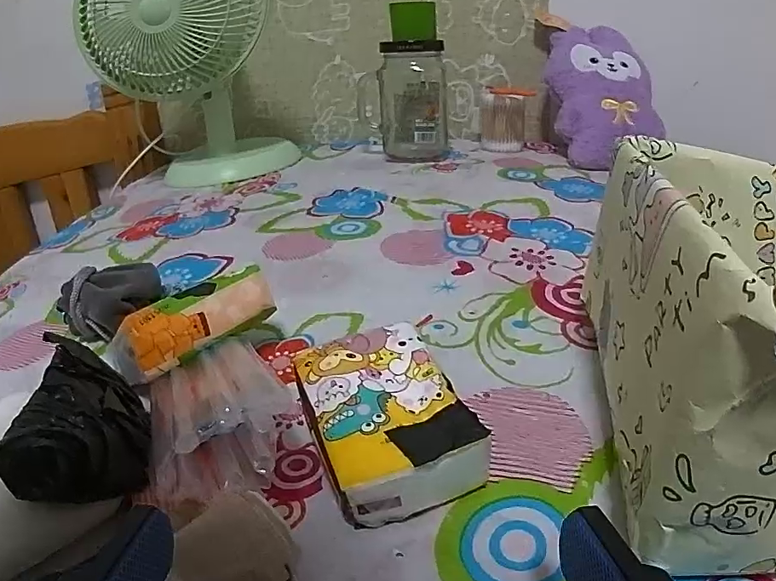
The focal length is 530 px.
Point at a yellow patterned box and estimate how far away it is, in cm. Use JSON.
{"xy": [405, 447], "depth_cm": 16.1}
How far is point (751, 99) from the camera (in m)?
0.541
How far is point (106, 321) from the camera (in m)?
0.258
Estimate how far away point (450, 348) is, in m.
0.247
